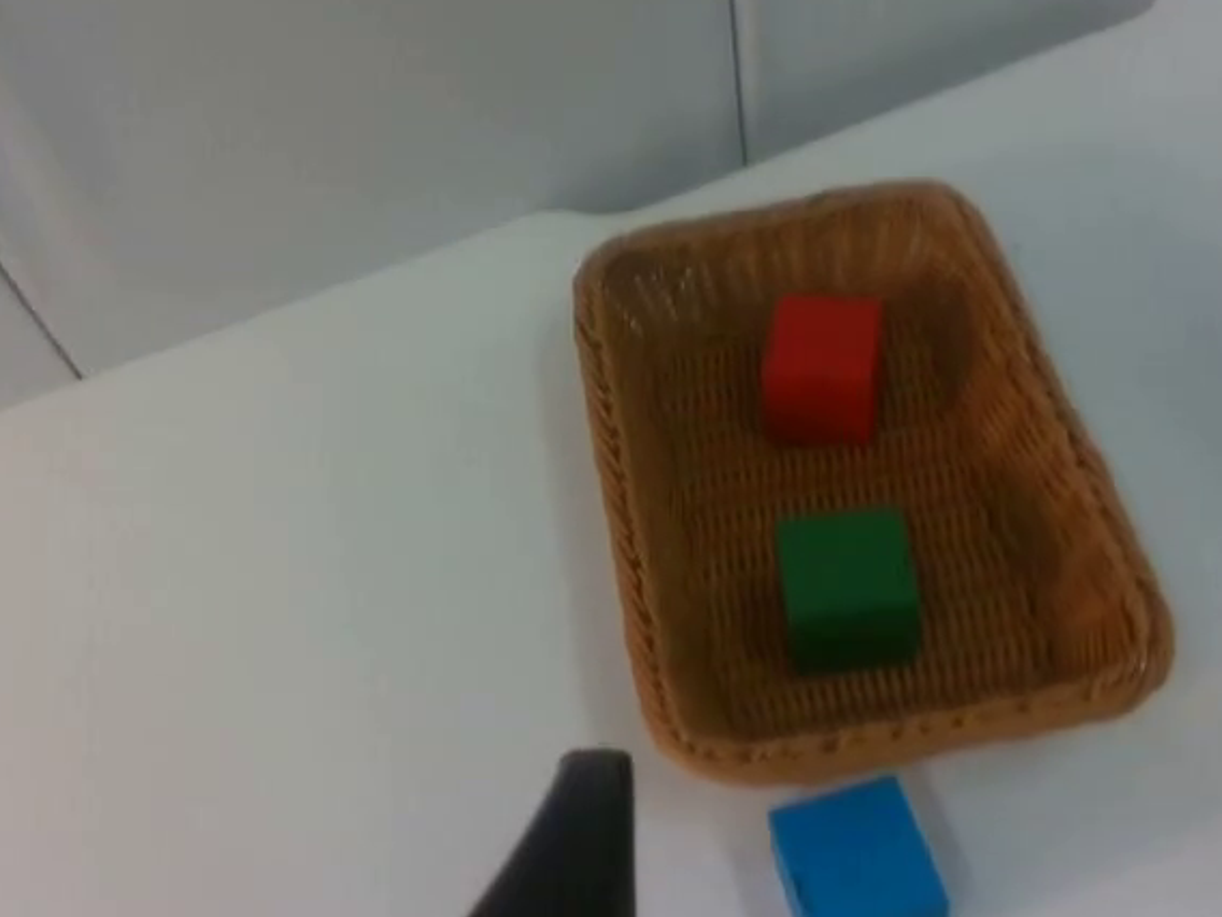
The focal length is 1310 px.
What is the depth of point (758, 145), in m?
0.79
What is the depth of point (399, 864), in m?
0.53
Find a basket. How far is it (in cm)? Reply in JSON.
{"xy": [1085, 528], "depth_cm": 51.8}
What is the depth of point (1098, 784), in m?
0.51
